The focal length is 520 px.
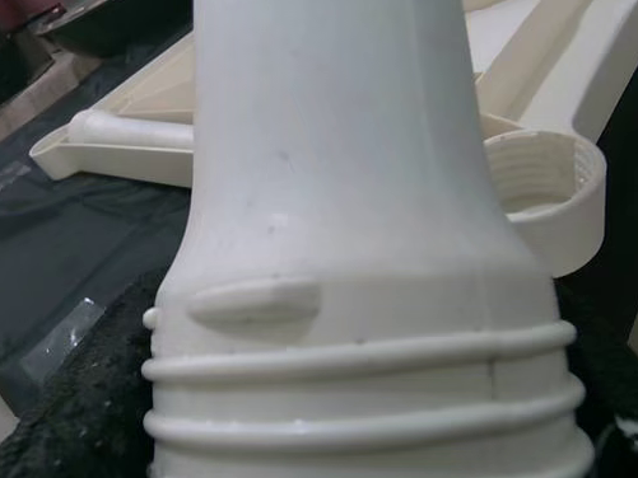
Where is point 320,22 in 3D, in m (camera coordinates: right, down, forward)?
(0.000, -0.025, 0.060)

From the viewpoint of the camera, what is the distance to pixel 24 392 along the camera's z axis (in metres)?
0.27

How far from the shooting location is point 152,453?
0.210ft

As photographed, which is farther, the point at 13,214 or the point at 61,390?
the point at 13,214

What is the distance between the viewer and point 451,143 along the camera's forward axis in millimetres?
62

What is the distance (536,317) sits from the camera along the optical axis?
6.3 centimetres

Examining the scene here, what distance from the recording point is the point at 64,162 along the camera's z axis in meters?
0.49

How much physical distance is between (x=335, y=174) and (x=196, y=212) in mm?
19

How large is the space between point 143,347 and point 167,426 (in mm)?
12

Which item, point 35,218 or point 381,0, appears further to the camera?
point 35,218

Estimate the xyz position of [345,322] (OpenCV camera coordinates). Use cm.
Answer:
(0.3, 0.9, 5.6)

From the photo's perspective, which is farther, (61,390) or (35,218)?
(35,218)

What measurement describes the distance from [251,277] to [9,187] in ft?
1.96

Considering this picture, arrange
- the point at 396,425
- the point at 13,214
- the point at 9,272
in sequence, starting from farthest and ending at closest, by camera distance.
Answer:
the point at 13,214, the point at 9,272, the point at 396,425

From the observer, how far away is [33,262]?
388mm

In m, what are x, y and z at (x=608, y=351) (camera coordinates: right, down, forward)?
(0.037, 0.015, 0.068)

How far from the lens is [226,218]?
6.1cm

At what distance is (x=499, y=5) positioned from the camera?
1.272 feet

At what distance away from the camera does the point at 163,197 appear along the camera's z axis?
1.252 feet

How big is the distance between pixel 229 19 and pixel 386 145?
2.6 centimetres

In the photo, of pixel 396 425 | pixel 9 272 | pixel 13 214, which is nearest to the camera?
pixel 396 425

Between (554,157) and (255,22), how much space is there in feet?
0.57

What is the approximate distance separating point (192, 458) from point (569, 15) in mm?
353
